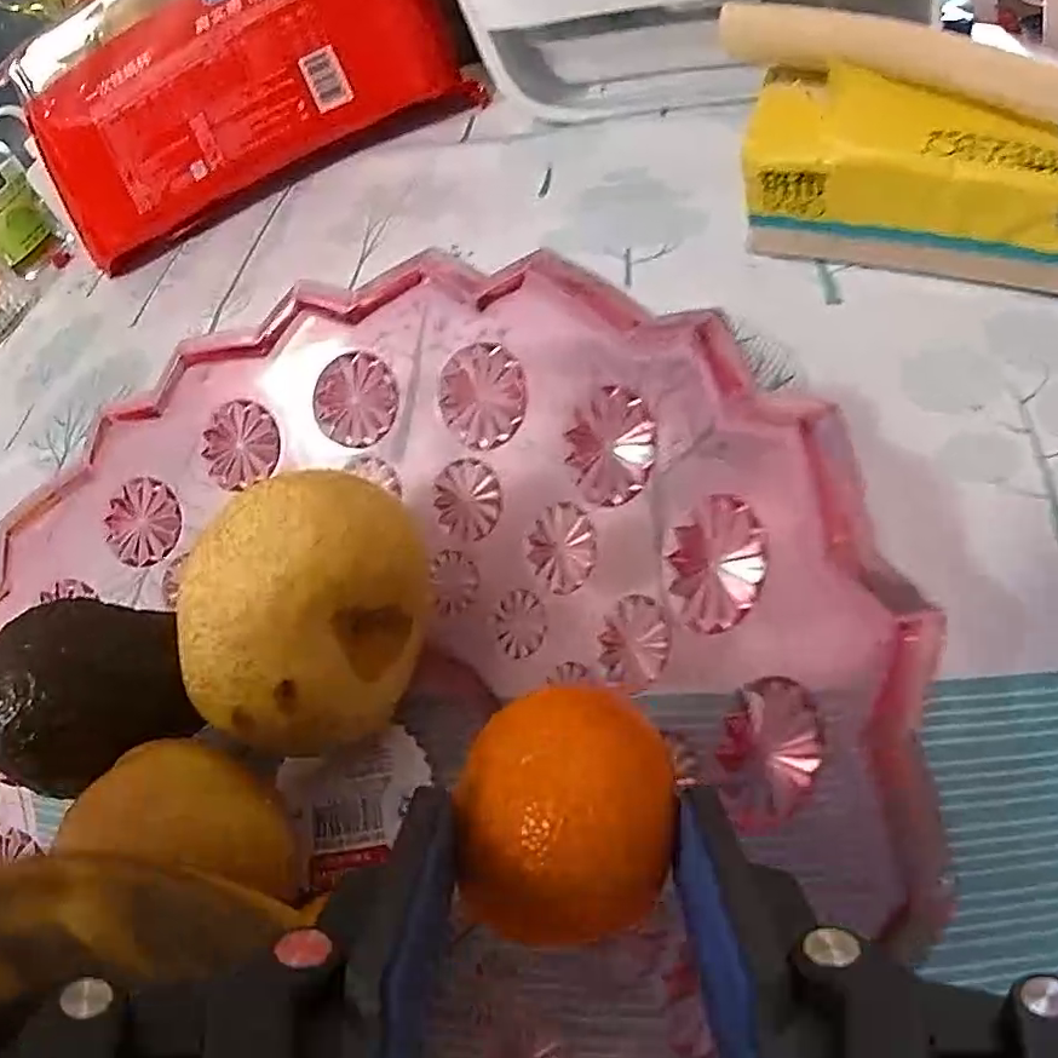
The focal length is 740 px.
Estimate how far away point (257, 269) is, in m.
0.361
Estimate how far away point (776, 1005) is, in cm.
7.2
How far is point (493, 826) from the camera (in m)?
0.108
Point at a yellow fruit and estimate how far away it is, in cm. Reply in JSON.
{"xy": [302, 597], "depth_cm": 15.2}
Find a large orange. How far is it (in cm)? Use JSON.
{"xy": [563, 799], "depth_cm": 10.7}
